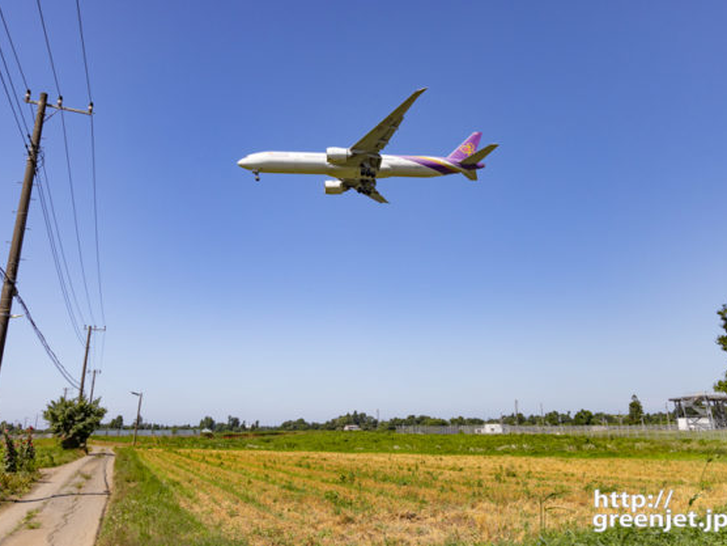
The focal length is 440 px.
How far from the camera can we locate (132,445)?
6677 cm

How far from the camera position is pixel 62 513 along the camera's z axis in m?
14.5

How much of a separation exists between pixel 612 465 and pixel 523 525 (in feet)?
83.2

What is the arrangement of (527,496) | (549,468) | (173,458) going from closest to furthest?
(527,496), (549,468), (173,458)

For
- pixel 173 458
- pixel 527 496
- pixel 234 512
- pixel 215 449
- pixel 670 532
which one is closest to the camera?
pixel 670 532

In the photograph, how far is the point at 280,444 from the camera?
71.6m

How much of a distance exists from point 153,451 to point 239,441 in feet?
86.3

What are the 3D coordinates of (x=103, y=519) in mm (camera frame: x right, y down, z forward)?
(-8416, 7929, 13826)

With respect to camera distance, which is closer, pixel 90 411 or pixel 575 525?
pixel 575 525

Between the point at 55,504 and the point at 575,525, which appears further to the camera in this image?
the point at 55,504

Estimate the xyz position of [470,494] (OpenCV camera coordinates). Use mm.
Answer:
(4459, 9282, 18635)

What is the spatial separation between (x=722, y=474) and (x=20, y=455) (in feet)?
121

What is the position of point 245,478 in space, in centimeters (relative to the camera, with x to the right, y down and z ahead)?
(-668, 1149, 2432)

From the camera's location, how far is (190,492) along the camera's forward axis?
18.6 meters

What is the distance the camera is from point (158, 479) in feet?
74.9

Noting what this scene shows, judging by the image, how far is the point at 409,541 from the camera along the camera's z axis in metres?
11.3

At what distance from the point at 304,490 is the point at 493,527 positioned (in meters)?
10.4

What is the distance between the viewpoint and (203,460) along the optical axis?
3783 centimetres

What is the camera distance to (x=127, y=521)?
42.6ft

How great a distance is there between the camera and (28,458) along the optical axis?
23519 millimetres

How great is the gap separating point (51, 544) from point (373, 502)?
1032cm

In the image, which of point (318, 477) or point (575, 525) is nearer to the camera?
point (575, 525)

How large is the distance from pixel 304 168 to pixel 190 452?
42662mm
